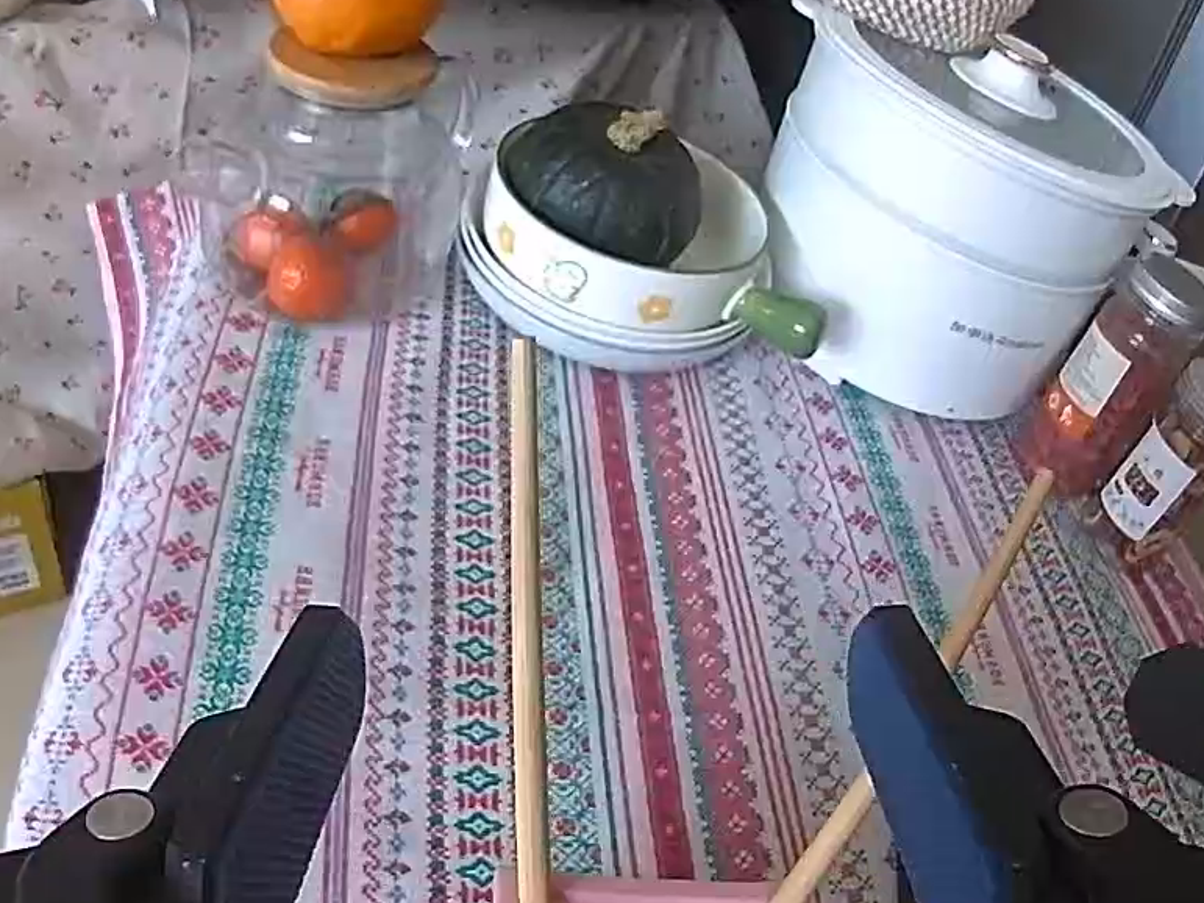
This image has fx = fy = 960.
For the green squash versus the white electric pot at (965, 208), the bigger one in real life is the white electric pot.
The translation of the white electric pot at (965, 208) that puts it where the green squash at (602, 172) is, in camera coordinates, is 181 mm to the left, 15 mm up and 7 mm forward.
